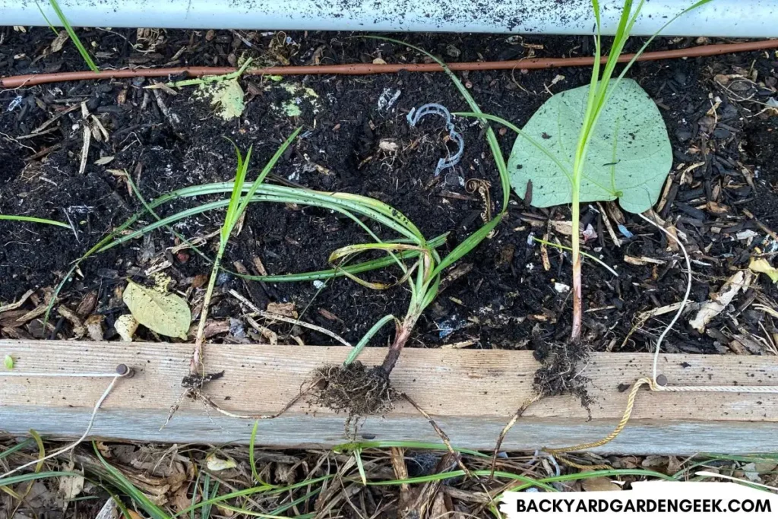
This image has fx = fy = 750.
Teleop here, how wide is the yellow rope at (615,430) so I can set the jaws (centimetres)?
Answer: Approx. 0.4cm
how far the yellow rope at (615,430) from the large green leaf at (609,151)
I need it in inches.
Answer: Approx. 6.8in
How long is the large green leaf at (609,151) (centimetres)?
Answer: Approx. 10.3cm
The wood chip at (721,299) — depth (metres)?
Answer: Approx. 0.474m
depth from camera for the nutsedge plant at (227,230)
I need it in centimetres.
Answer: Approx. 41.3cm
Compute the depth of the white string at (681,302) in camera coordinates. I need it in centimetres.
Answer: Approx. 47.3cm
